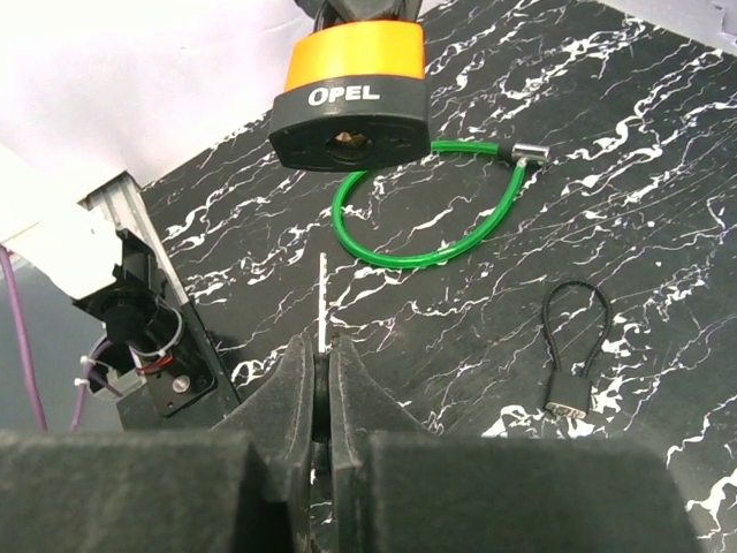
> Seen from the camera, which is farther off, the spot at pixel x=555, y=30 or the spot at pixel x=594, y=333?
The more distant is the spot at pixel x=555, y=30.
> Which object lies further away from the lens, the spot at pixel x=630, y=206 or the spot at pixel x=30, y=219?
The spot at pixel x=630, y=206 is the more distant one.
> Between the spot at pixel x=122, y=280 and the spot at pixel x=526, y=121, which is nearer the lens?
The spot at pixel x=122, y=280 is nearer.
